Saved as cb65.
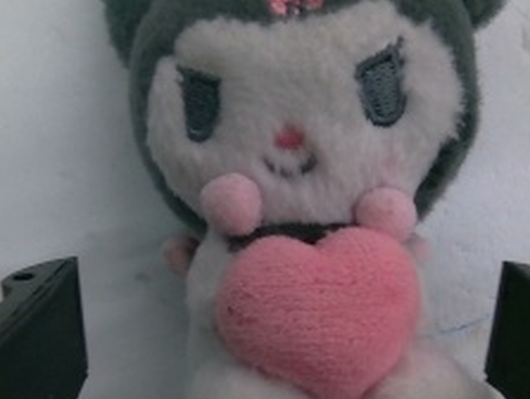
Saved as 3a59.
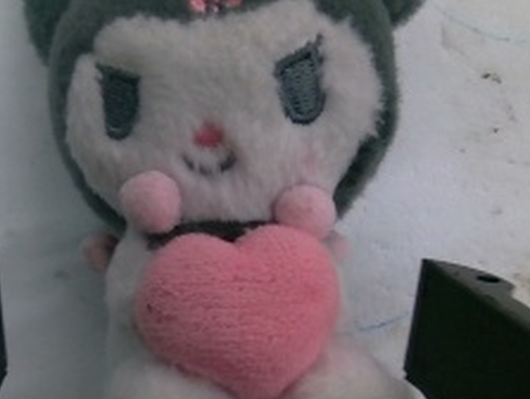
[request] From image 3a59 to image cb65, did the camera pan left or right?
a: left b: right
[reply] a
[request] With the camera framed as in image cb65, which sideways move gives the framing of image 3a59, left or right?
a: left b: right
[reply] b
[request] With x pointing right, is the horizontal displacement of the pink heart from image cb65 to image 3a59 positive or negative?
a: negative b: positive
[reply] a
